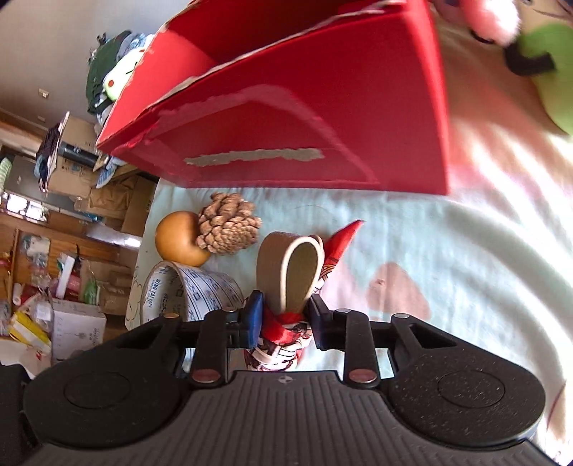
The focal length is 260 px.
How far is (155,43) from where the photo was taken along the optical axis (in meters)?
0.241

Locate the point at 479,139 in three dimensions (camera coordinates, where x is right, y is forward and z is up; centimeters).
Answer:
(13.1, 13.9, 6.3)

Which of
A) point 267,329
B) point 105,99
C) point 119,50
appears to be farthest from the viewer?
point 105,99

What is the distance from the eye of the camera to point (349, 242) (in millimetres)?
179

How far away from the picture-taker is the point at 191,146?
0.170 metres

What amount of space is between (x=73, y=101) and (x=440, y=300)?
188.1cm

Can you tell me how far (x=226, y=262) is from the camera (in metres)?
0.243

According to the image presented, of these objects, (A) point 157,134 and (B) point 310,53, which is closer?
(B) point 310,53

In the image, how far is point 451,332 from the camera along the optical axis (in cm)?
12.7

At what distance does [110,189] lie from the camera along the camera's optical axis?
1095 millimetres

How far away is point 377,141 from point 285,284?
3.15 inches

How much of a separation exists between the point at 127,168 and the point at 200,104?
609 millimetres

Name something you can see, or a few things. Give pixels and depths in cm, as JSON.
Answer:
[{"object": "red box", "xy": [304, 118], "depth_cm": 11.1}, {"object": "tabletop", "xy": [448, 269], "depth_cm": 13.8}]

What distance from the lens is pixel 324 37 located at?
0.206ft

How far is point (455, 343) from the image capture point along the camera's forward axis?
0.208 ft

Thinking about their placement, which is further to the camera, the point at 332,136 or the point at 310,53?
the point at 332,136

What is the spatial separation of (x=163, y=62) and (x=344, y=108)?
11.42 inches

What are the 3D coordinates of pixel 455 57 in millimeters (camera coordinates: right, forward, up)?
(144, 157, 149)
